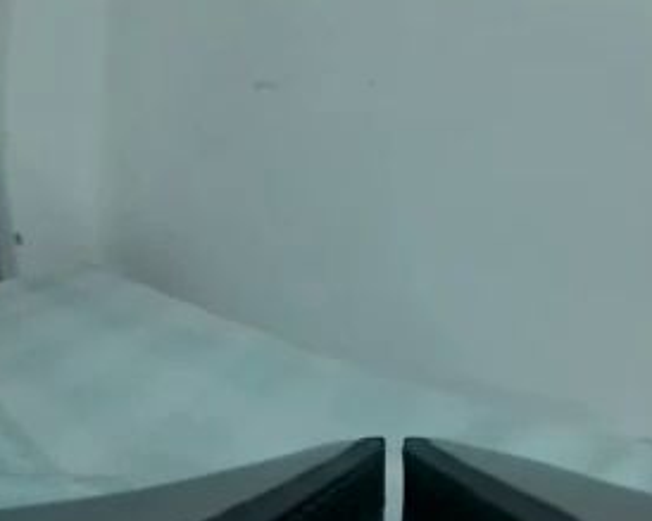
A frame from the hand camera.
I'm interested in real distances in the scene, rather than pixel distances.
What distance is there between the point at (346, 196) and the point at (462, 355)? -> Roughly 27.1 cm.
What distance is there between the point at (498, 224) and the point at (610, 160)? -> Roughly 15.0 cm.
What distance is there between the point at (279, 224) and the point at (132, 136)? -> Roughly 41.8 cm.
